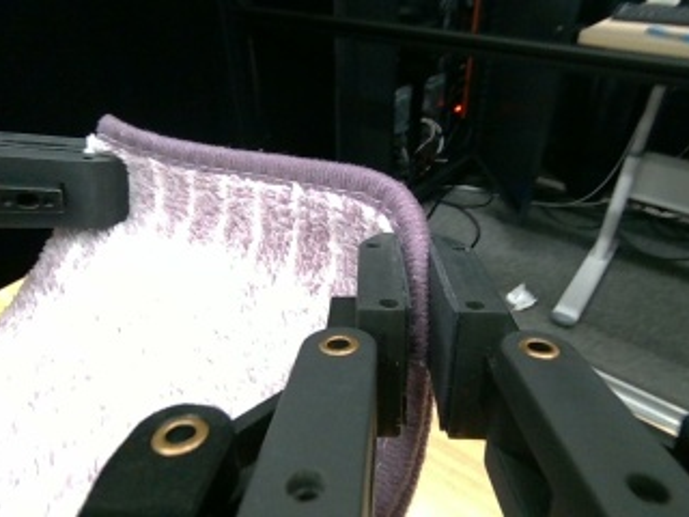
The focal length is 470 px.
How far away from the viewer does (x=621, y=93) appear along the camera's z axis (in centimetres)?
152.4

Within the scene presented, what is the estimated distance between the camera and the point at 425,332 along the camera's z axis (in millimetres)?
91

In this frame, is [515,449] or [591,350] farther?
[591,350]

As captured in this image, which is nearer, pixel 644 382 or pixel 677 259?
pixel 644 382

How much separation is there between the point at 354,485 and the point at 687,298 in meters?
1.64

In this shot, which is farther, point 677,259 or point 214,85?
point 677,259

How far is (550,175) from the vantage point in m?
1.86

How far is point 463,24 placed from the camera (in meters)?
1.66

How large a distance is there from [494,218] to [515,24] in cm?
65.6

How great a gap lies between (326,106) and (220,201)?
1.41 meters

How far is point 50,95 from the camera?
3.361ft

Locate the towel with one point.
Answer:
[186, 313]

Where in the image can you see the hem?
(414, 259)

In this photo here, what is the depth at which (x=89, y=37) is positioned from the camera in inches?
41.08

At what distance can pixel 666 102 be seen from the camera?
3.895 ft

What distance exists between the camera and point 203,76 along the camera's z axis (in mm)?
1286

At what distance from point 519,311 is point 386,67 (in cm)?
80.1

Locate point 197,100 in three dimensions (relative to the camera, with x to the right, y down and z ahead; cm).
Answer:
(-39.8, -43.1, 129.7)

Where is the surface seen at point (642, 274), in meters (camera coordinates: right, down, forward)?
(0.944, 0.051, 1.416)
